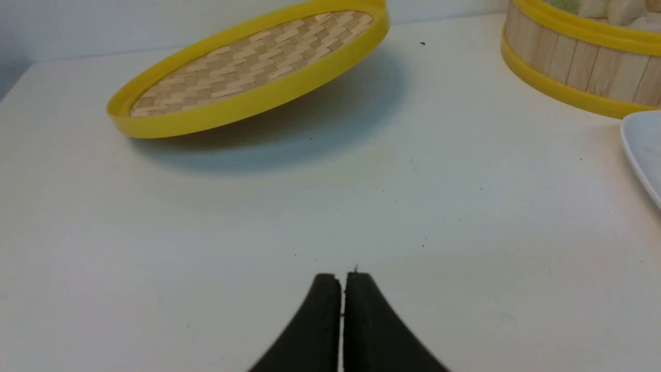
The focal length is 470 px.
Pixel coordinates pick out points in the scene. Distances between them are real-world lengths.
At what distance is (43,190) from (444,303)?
0.307m

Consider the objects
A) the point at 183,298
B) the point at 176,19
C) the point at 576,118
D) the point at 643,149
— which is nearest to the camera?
the point at 183,298

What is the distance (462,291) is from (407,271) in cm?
3.4

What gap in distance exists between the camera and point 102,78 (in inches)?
19.42

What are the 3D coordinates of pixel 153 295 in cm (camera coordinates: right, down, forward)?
(-10.8, 6.2, 28.3)

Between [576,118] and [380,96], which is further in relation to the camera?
[380,96]

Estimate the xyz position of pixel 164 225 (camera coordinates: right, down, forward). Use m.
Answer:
(-0.116, 0.023, 0.325)

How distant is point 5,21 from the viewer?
49.8 cm

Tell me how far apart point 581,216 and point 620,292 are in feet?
0.198

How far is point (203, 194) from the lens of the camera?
1.139 ft

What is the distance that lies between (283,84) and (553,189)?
202 millimetres

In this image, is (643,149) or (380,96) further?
(380,96)

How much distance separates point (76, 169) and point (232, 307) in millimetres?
201

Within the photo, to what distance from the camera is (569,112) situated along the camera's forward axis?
1.303 feet

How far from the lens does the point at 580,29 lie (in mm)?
365

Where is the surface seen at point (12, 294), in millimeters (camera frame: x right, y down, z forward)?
(-197, 63, 287)

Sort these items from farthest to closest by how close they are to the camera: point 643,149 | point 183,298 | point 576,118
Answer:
point 576,118
point 643,149
point 183,298

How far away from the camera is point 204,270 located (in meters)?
0.295

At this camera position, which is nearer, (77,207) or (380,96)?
(77,207)

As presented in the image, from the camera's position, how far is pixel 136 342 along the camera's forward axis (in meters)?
0.260

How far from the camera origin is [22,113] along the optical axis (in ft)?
1.471

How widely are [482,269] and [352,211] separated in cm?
9.4

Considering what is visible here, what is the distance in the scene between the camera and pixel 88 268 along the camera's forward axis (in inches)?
11.82
